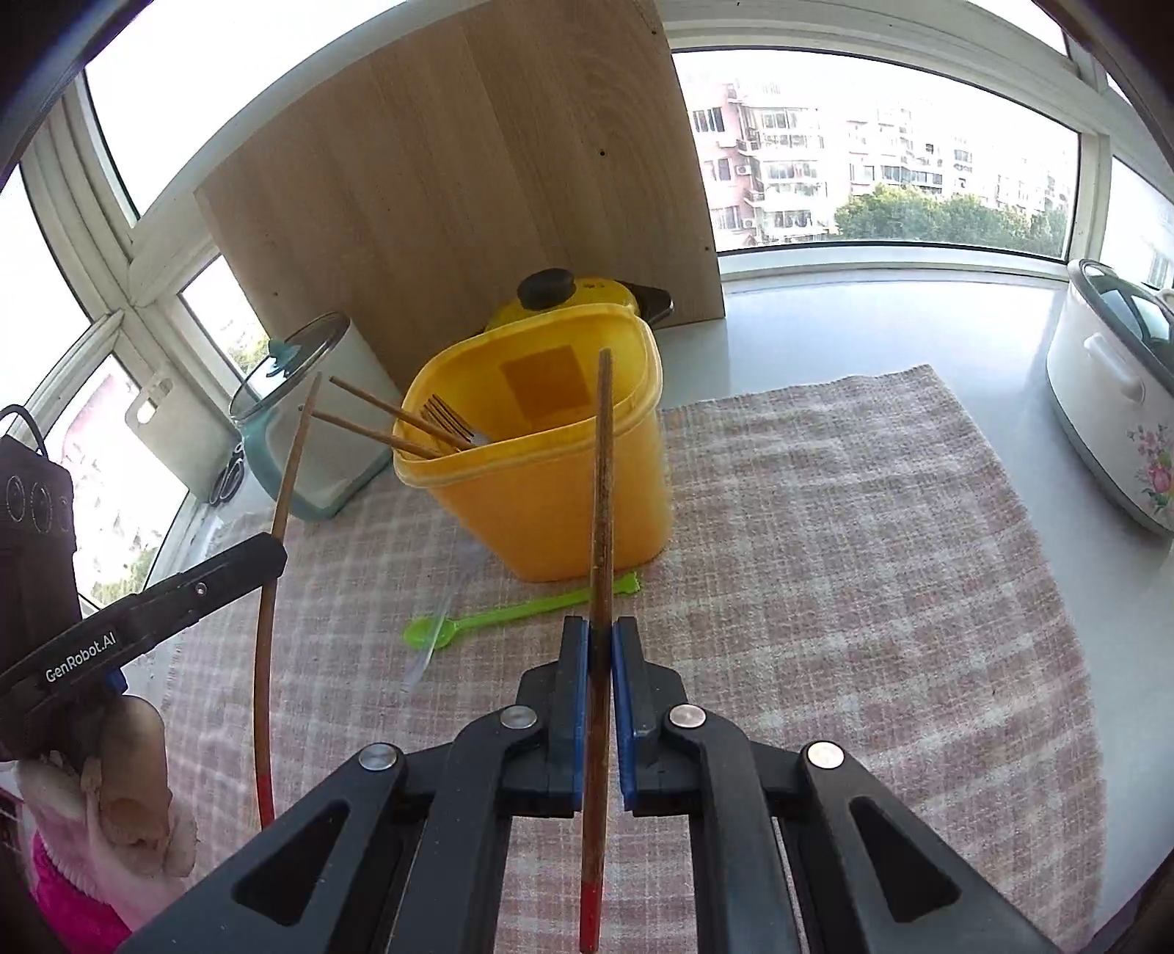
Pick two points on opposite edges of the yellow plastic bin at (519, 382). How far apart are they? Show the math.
True size ≈ 17.3 cm
Edges: (521, 320), (539, 581)
Size in pixels = sqrt((539 - 521)^2 + (581 - 320)^2) = 262 px
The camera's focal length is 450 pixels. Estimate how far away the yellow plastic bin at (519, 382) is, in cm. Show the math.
Depth = focal length * true size / size in pixels = 450 * 17.3 / 262 = 29.7 cm
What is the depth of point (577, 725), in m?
0.076
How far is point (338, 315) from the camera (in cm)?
39.8
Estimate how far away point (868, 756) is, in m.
0.190
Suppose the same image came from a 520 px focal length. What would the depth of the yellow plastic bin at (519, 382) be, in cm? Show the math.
Depth = focal length * true size / size in pixels = 520 * 17.3 / 262 = 34.3 cm
